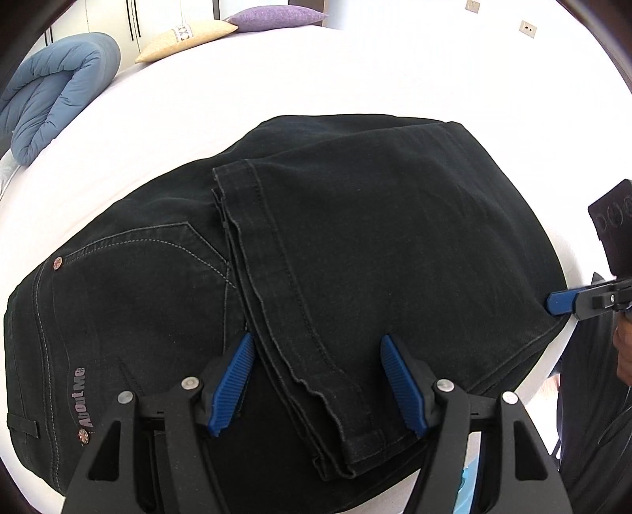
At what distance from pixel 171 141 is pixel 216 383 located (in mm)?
249

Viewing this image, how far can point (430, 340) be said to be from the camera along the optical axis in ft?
0.374

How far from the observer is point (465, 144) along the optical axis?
0.569 feet

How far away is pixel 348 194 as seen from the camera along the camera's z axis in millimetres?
138

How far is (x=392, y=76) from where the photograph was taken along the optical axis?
265 millimetres

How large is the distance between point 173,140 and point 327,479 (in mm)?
310

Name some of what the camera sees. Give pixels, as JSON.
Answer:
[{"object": "white bed", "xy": [355, 75]}]

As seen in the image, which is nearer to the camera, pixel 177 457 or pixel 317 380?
pixel 177 457

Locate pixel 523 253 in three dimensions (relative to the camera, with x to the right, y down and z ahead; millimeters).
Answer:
(159, -15, 135)

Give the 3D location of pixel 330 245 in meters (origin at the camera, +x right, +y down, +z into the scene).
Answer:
(0.007, -0.015, 0.128)

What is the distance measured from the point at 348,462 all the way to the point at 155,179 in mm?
237

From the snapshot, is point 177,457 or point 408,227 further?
point 408,227

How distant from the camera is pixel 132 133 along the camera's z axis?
0.209m

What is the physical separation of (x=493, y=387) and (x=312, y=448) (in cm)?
11.3

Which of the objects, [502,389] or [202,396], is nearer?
[202,396]

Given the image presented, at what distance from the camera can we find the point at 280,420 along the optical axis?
0.103 m

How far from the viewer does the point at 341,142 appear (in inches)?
5.99

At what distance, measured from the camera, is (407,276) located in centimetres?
12.4
